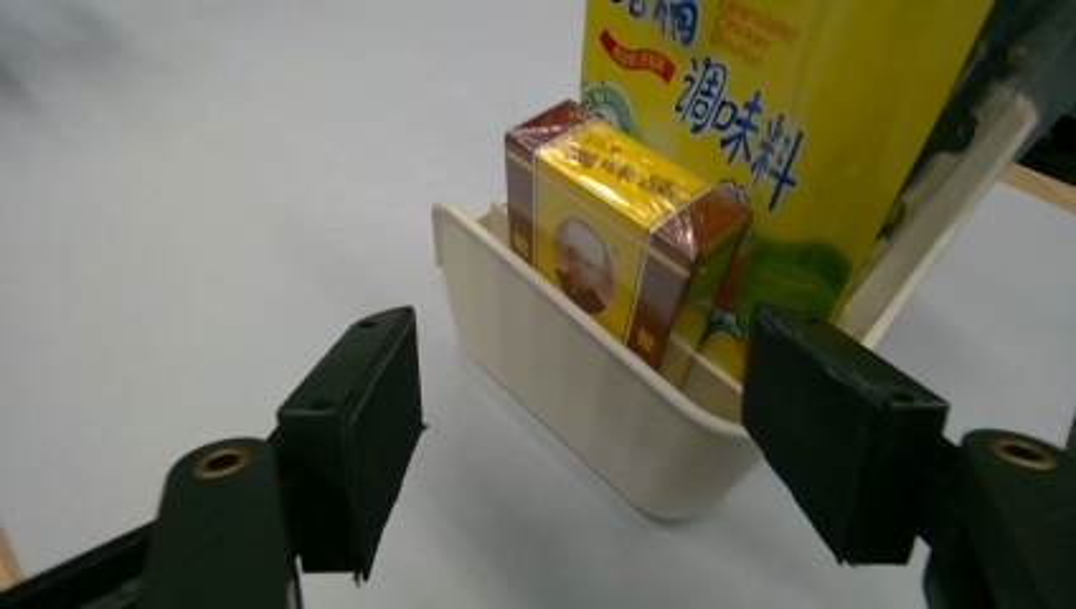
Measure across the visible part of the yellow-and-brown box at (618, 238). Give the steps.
Real size ≈ 6.8 cm
Endpoints: (505, 170), (712, 295)
Apparent size = √((712 − 505)² + (295 − 170)²) = 242 px
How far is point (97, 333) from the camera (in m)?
0.24
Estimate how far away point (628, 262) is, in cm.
14.3
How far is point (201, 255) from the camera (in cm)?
27.4
